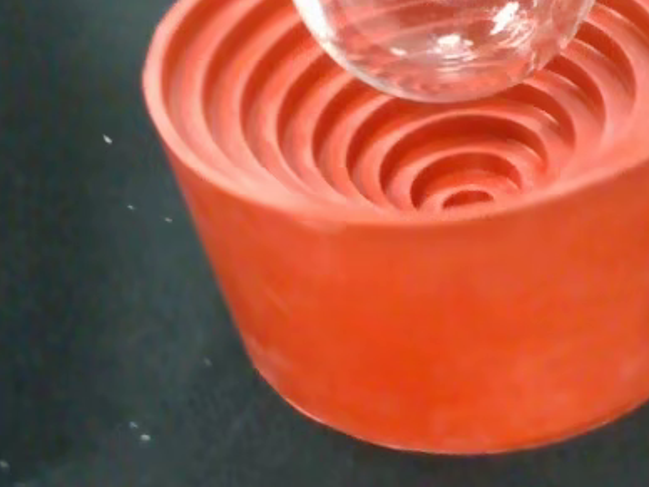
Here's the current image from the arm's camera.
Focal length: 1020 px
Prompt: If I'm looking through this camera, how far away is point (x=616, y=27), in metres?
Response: 0.169

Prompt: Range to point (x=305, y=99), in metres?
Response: 0.180

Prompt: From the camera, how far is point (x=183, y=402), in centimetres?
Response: 17.5

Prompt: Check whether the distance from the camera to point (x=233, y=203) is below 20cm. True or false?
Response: True.

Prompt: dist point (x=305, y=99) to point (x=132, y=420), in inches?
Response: 2.4

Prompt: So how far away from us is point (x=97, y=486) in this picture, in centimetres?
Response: 16.6

